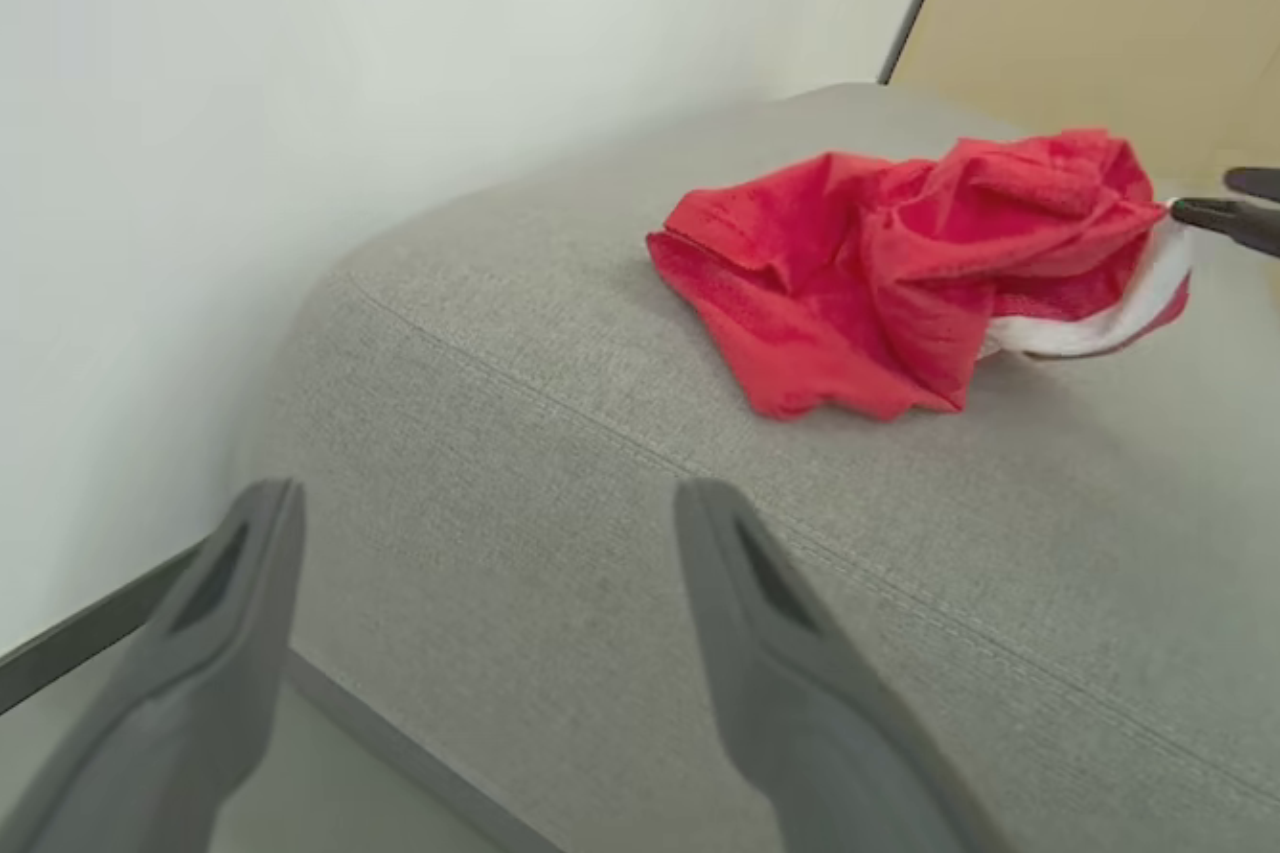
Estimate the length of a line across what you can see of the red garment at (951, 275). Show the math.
Physical span: about 18.8 cm
Opposite edges: (691, 303), (1142, 255)
Apparent span = sqrt((1142 - 691)^2 + (303 - 255)^2) = 454 px
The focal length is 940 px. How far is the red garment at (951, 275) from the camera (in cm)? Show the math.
Distance from the camera = focal length * physical span / apparent span = 940 * 18.8 / 454 = 38.9 cm
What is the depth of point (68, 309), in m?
0.479
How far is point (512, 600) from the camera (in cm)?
42.9
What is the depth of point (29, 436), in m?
0.499
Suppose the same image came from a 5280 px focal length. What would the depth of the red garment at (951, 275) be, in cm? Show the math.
Distance from the camera = focal length * physical span / apparent span = 5280 * 18.8 / 454 = 218.6 cm
